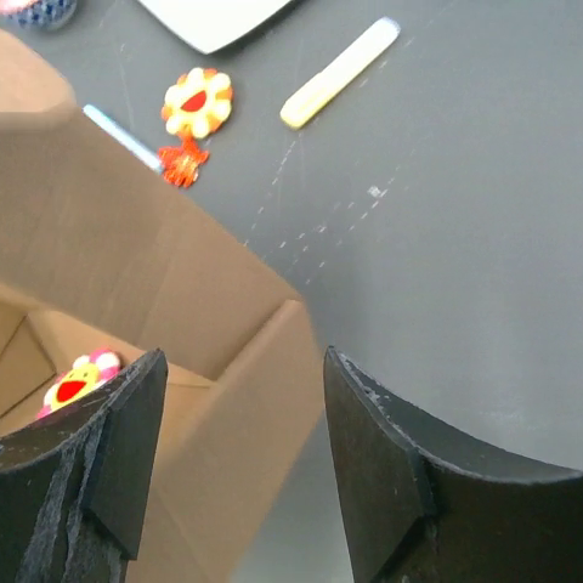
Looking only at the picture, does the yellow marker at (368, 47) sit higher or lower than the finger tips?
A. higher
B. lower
A
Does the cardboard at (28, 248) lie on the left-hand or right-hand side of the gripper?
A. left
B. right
A
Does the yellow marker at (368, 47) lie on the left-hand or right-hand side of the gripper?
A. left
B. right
B
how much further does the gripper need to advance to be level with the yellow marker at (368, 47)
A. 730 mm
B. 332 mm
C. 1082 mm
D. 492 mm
B
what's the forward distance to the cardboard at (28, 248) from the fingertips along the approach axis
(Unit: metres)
0.018 m
